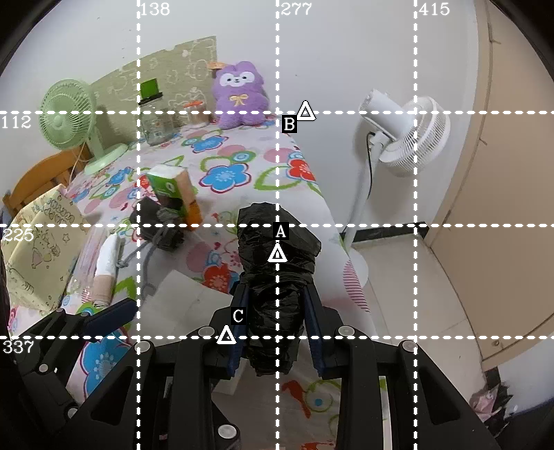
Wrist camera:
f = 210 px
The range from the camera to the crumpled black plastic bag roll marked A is 11.9 centimetres.
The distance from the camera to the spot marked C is 7.7 centimetres.
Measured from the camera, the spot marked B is 59.5 centimetres away.
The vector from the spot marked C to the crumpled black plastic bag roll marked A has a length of 5.6 centimetres.
